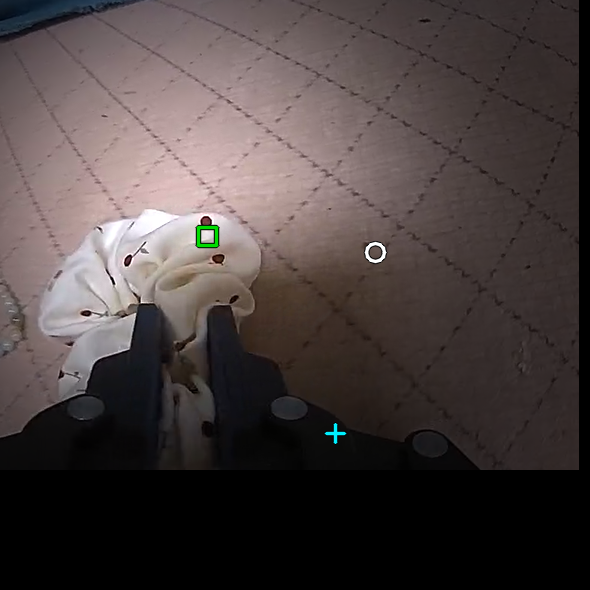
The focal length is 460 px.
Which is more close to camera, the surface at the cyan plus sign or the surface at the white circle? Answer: the surface at the cyan plus sign
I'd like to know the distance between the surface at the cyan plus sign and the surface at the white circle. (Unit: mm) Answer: 78 mm
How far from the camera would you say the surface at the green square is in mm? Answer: 131 mm
